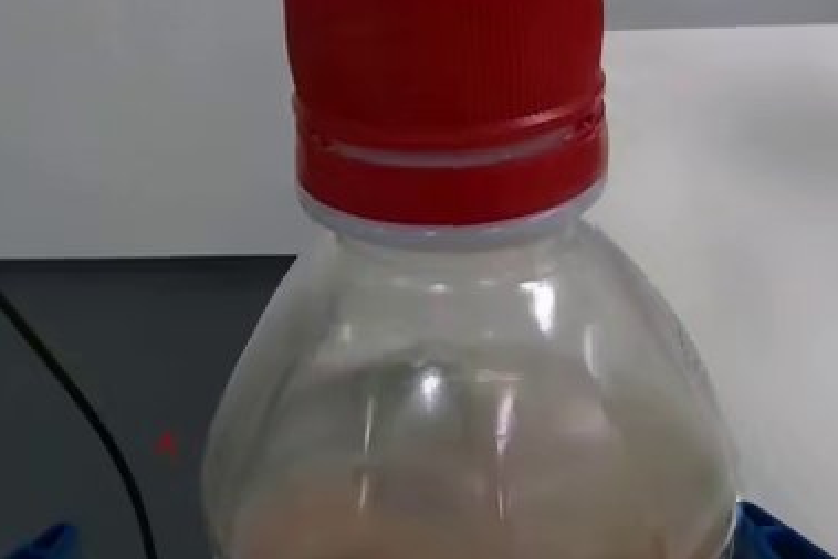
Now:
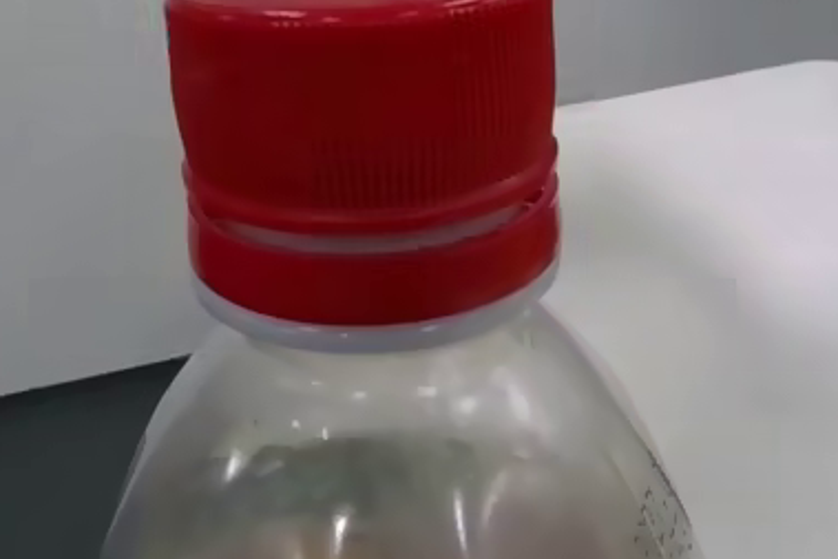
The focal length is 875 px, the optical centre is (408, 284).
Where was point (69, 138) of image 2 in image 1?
[212, 4]
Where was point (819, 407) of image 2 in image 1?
out of view
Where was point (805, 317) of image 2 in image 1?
out of view
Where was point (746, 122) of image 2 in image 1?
out of view
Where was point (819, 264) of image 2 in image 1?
out of view
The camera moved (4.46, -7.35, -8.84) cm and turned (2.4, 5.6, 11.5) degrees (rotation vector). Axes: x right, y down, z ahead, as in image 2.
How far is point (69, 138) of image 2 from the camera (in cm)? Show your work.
Match in image 1: (212, 4)
Lens distortion: small
Without the rotation = (212, 4) rotated by (-2.4, -5.6, -11.5) degrees = (73, 90)
Parallax in y = 90 - 138 = -48 px
Pixels from centre = 90 - 284 = -194 px
Depth = (focal length * move down - pixels from centre * move ahead) / parallax = (875 * (-7.35) - (-194) * (-8.84)) / (-48) = (-6431.25 - 1714.96) / (-48) = -8146.21 / (-48) = 169.7 cm
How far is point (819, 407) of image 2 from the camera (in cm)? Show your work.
Match in image 1: out of view, so can't triangulate
Depth by eye: about 46.8 cm
